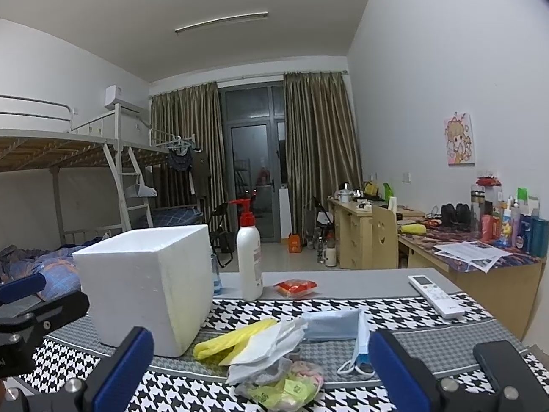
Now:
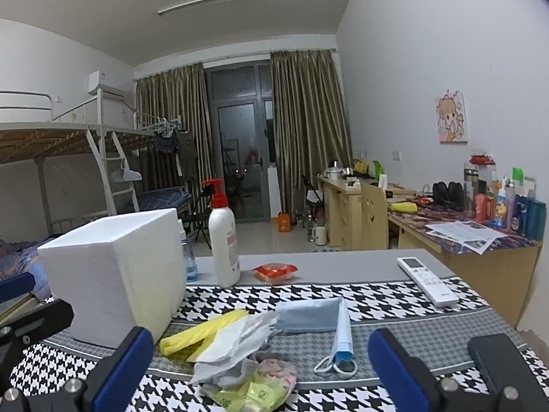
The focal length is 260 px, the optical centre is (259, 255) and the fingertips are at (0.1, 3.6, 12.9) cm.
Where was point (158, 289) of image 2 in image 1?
[193, 299]
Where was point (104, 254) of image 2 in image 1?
[148, 263]
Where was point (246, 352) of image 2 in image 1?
[282, 353]
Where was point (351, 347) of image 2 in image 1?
[370, 351]
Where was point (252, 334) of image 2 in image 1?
[287, 337]
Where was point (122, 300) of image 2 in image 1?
[162, 306]
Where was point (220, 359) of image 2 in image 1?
[257, 359]
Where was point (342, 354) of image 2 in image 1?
[363, 357]
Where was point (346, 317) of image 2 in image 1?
[365, 326]
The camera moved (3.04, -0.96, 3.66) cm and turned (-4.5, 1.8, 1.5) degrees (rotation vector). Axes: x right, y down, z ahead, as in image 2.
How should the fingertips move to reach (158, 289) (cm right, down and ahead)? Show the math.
In image 1: (193, 299)
Lens distortion: too large to triangulate
Estimated depth: about 34.3 cm
Right of the camera: about -14.2 cm
Down from the camera: about 4.8 cm
From the fingertips = (right, down, depth) - fingertips = (-14.2, 4.8, 34.3) - (0.1, 3.6, 12.9) = (-14.3, 1.2, 21.4) cm
Would closing now pinch that exact spot? no
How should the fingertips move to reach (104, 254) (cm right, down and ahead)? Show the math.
In image 1: (148, 263)
Lens distortion: too large to triangulate
Estimated depth: about 26.8 cm
Right of the camera: about -18.3 cm
Down from the camera: about -0.1 cm
From the fingertips = (right, down, depth) - fingertips = (-18.3, -0.1, 26.8) - (0.1, 3.6, 12.9) = (-18.4, -3.7, 13.9) cm
Would closing now pinch that exact spot? no
